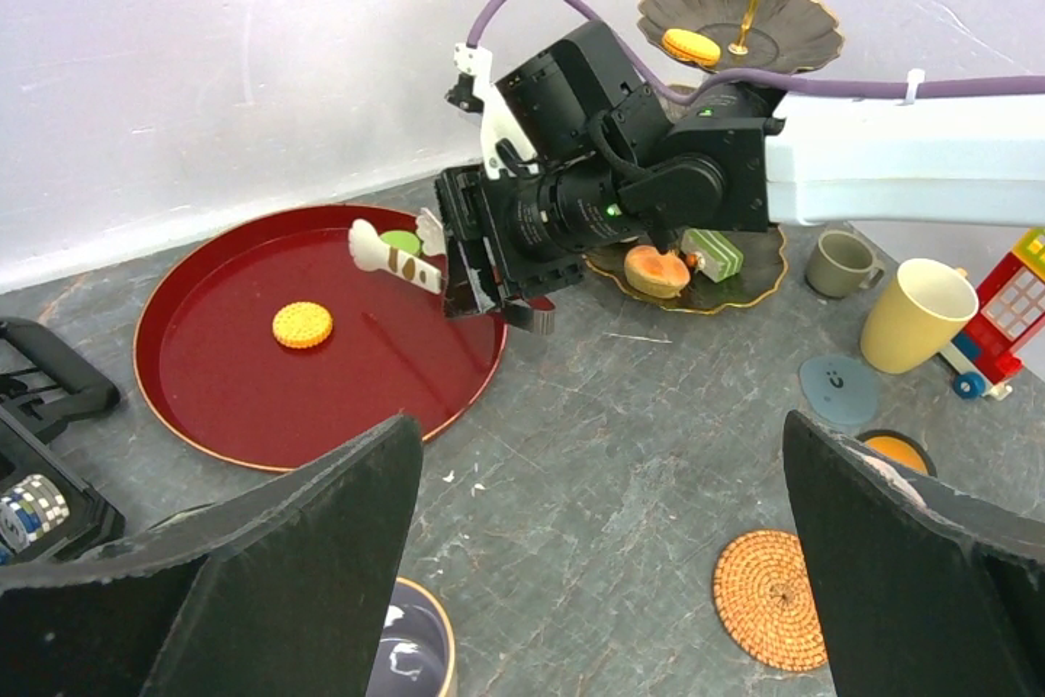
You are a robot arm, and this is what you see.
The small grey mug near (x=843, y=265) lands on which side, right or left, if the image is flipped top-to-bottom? Right
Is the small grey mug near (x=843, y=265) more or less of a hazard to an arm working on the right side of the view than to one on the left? More
